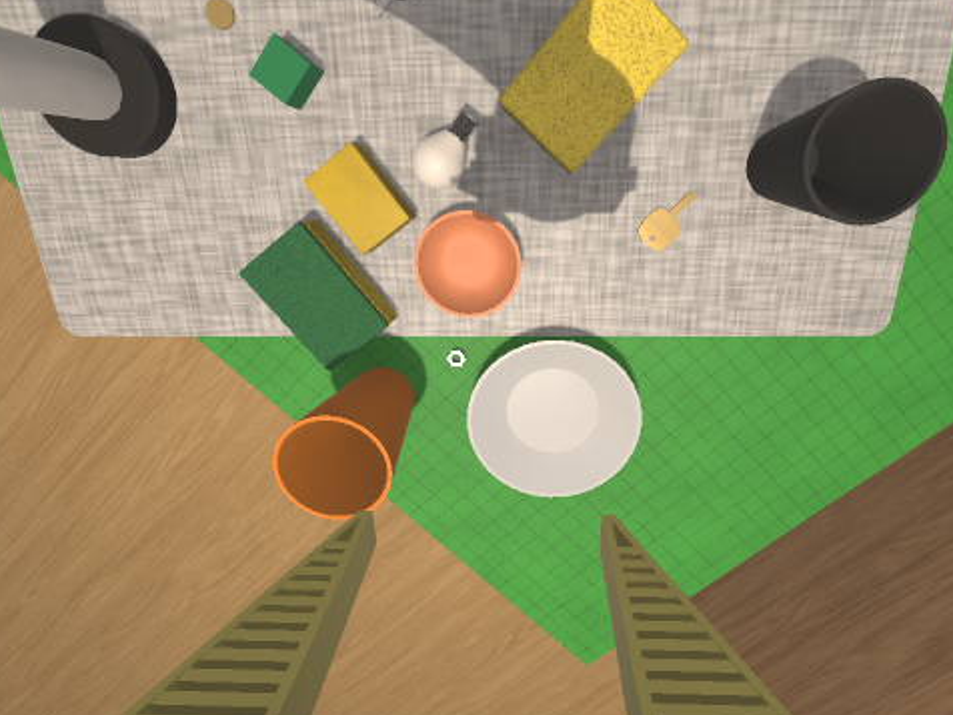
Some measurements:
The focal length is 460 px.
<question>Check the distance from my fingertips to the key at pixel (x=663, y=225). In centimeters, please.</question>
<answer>Around 29.6 centimeters</answer>
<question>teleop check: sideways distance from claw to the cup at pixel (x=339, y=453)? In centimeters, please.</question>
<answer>Left: 13.6 centimeters</answer>
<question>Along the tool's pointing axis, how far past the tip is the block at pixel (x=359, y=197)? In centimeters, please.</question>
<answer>Around 25.1 centimeters</answer>
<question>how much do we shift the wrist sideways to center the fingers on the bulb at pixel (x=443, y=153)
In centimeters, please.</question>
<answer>Left: 4.9 centimeters</answer>
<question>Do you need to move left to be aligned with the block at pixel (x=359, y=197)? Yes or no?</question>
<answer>Yes</answer>
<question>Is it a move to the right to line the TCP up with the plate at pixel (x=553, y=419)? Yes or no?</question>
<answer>Yes</answer>
